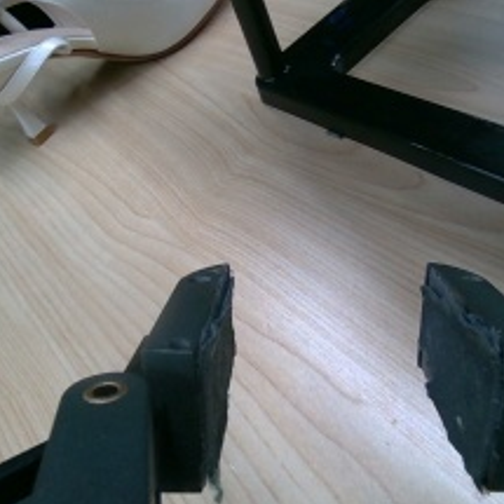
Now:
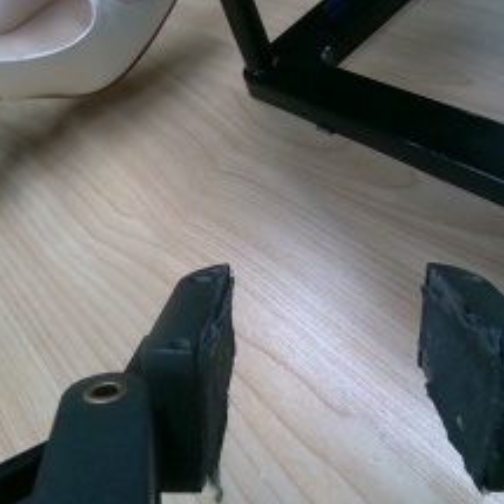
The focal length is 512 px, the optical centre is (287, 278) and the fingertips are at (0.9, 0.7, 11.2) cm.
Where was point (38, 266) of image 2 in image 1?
[58, 265]
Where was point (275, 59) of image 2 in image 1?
[286, 67]
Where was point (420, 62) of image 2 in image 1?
[426, 69]
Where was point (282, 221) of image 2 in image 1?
[295, 221]
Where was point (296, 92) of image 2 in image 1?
[307, 99]
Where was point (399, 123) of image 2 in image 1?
[407, 126]
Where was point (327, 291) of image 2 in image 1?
[339, 287]
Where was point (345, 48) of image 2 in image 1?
[354, 56]
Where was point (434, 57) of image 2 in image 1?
[439, 64]
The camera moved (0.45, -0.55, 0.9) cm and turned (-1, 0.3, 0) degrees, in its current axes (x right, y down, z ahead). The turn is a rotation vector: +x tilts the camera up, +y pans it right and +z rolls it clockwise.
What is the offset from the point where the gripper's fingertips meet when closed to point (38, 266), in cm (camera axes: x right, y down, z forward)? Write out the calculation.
Match in image 1: (58, 265)
Lens distortion: small
Corrected for the turn = (58, 265) rotated by (1, -0.3, 0) degrees = (55, 256)
Shift in x = 55 − 38 = 17 px
Pixels from centre = 55 − 287 = -232 px
Depth = (focal length × move right − pixels from centre × move ahead) / shift = (512 × 0.45 − (-232) × 0.9) / 17 = (230.4 − (-208.8)) / 17 = 439.2 / 17 = 25.8 cm
Right of the camera = (x − centre x) × depth / focal length = (38 − 287) × 25.8 / 512 = -12.5 cm
Down from the camera = (y − centre y) × depth / focal length = (266 − 278) × 25.8 / 512 = -0.6 cm
From the fingertips = (right, down, depth) − fingertips = (-12.5, -0.6, 25.8) − (0.9, 0.7, 11.2) = (-13.4, -1.3, 14.6) cm
Between the fingers? no
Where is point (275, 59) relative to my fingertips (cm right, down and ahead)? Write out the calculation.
Match in image 1: (286, 67)
Lens distortion: small
Corrected for the turn = (286, 67) rotated by (1, -0.3, 0) degrees = (283, 56)
Shift in x = 283 − 275 = 8 px, too small to triangulate
Depth ≈ 27.7 cm
Right of the camera = (x − centre x) × depth / focal length = (275 − 287) × 27.7 / 512 = -0.6 cm
Down from the camera = (y − centre y) × depth / focal length = (59 − 278) × 27.7 / 512 = -11.8 cm
From the fingertips = (right, down, depth) − fingertips = (-0.6, -11.8, 27.7) − (0.9, 0.7, 11.2) = (-1.5, -12.5, 16.5) cm
Between the fingers? no
